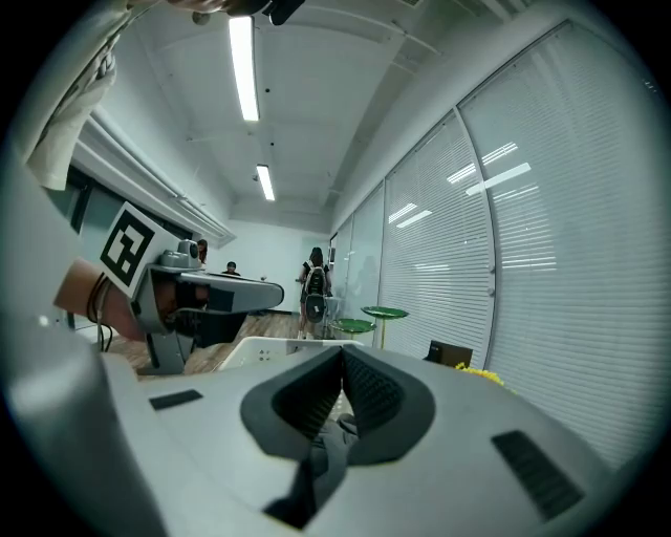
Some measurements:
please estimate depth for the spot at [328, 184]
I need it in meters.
Maybe 3.35 m.

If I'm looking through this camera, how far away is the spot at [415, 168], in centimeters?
I'd estimate 118 cm.

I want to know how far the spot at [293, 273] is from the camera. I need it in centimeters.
Its depth is about 420 cm.

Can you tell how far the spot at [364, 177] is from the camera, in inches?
Looks like 93 in.

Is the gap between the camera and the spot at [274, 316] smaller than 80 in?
nope

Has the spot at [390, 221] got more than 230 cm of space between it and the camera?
nope

